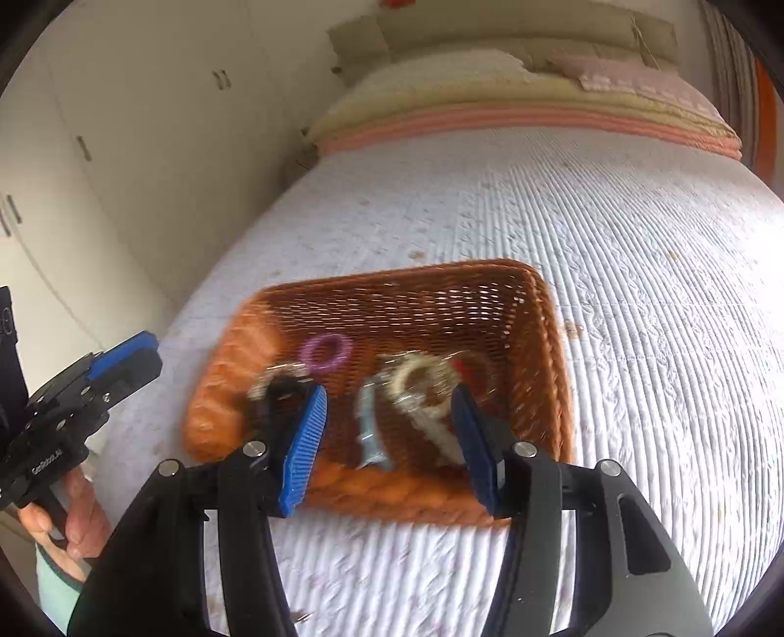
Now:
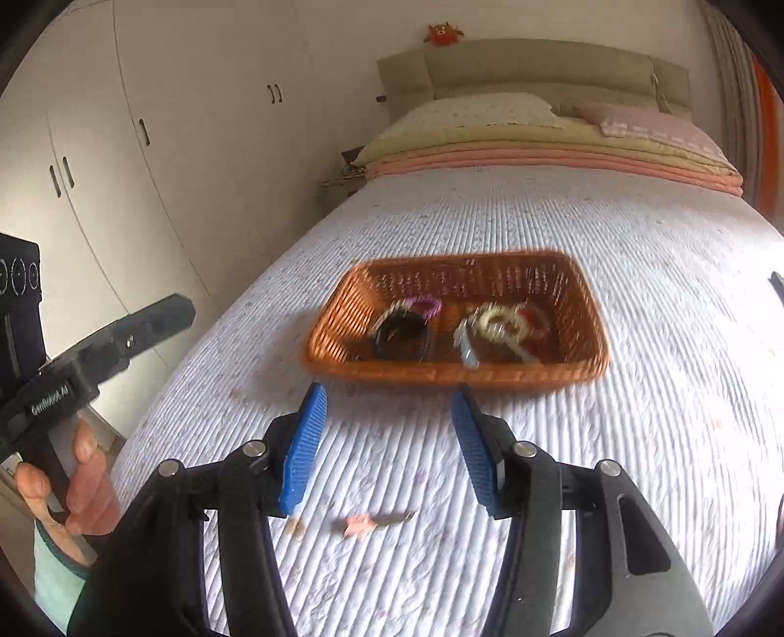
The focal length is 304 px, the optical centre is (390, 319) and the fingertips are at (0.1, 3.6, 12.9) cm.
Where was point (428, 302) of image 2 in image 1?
[336, 343]
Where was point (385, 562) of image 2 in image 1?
out of view
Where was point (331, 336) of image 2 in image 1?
[220, 398]
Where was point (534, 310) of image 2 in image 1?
[475, 357]
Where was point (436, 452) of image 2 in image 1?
[331, 555]
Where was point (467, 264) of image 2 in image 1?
[382, 288]
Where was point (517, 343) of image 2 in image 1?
[439, 421]
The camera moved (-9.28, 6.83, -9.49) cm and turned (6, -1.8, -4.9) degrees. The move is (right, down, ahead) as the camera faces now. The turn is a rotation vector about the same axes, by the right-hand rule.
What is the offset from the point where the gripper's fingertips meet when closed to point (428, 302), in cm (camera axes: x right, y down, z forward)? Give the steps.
In image 1: (336, 343)
Lens distortion: small
Corrected for the turn = (336, 343) rotated by (-6, 1.8, 4.9) degrees = (342, 371)
Shift in x = 342 - 428 = -86 px
Pixels from centre = 342 - 390 = -48 px
Depth = (focal length * move right - pixels from centre * move ahead) / shift = (304 * (-9.28) - (-48) * (-9.49)) / (-86) = (-2821.12 - 455.52) / (-86) = -3276.64 / (-86) = 38.1 cm
Right of the camera ≈ 4.9 cm
Down from the camera ≈ -2.2 cm
From the fingertips = (right, down, depth) - fingertips = (4.9, -2.2, 38.1) - (0.1, 3.6, 12.9) = (4.8, -5.8, 25.2) cm
Would closing now pinch that exact spot? no
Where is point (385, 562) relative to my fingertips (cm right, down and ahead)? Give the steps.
In image 1: out of view, so can't triangulate
Estimated depth ≈ 17.7 cm
Right of the camera ≈ -0.3 cm
Down from the camera ≈ 18.6 cm
From the fingertips = (right, down, depth) - fingertips = (-0.3, 18.6, 17.7) - (0.1, 3.6, 12.9) = (-0.4, 15.0, 4.8) cm
Would closing now pinch that exact spot? no
